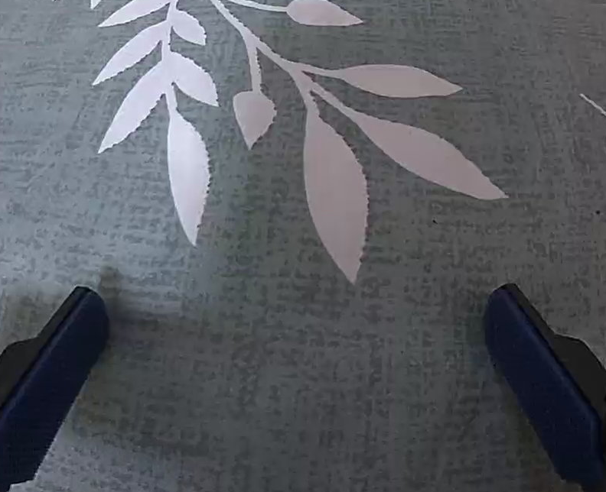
Question: Give the depth of the surface at [192, 415] relative to the camera. I need it in millimeters. Roughly is fine. Leave out the unit.
Answer: 104

Question: How far off is the surface at [272, 24] from the surface at [192, 415] (millimeters)? Roughly is fine. Leave out the unit.
Answer: 136

Question: Which is further off, the surface at [594, 109] or the surface at [363, 348]?
Answer: surface at [594, 109]

